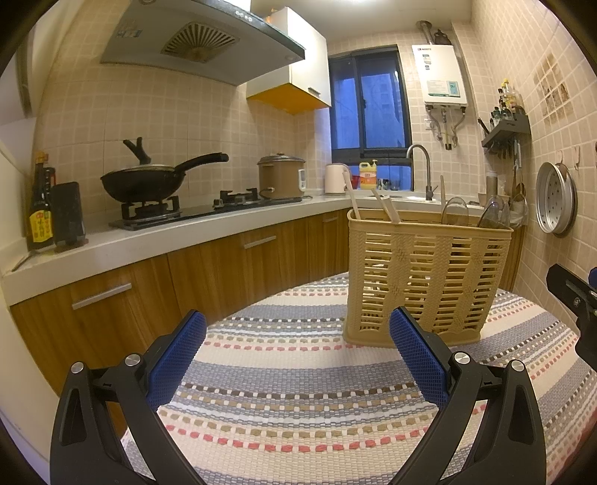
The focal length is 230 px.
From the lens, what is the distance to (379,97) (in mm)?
1566

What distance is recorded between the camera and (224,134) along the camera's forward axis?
1167 millimetres

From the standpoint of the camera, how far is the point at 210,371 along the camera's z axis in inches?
8.14

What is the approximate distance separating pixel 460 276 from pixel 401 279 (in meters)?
0.07

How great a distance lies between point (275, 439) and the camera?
0.13 m

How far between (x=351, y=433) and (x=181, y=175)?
75.1cm

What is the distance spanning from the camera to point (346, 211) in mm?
1241

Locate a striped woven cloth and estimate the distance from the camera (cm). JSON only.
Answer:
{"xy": [284, 396], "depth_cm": 18.1}

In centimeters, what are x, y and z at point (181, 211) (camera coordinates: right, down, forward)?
(-41.2, -12.5, 72.0)

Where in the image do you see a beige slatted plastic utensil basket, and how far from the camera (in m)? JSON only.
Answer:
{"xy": [425, 280], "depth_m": 0.200}

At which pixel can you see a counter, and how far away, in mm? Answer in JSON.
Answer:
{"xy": [149, 239], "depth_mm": 392}

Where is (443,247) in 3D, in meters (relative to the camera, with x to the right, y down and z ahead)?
(0.136, 0.001, 0.186)

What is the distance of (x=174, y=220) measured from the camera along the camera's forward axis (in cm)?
54.3

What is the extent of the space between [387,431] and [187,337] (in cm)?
16.9

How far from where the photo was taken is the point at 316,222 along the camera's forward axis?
38.27 inches

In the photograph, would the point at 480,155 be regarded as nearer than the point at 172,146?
No

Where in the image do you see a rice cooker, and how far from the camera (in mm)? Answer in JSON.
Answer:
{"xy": [282, 175], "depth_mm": 1180}

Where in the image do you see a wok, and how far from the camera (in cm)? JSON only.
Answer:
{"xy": [145, 183], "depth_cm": 54.3}

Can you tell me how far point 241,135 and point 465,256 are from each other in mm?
1398

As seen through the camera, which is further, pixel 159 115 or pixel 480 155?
pixel 480 155

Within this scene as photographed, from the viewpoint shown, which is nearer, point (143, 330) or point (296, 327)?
point (296, 327)

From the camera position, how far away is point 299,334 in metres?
0.27
